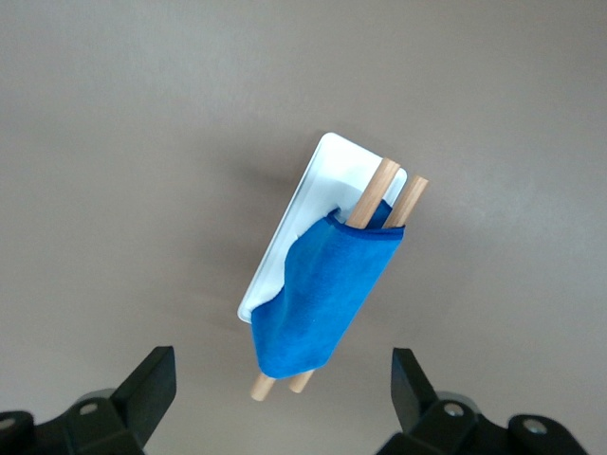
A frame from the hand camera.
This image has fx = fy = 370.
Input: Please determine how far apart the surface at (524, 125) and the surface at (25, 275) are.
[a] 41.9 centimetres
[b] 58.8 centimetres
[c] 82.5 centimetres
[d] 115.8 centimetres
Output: b
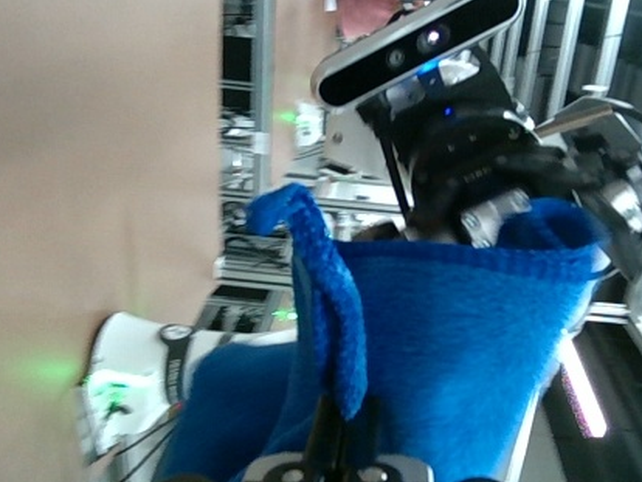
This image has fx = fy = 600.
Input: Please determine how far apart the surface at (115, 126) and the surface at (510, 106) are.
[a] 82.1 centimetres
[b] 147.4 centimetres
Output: a
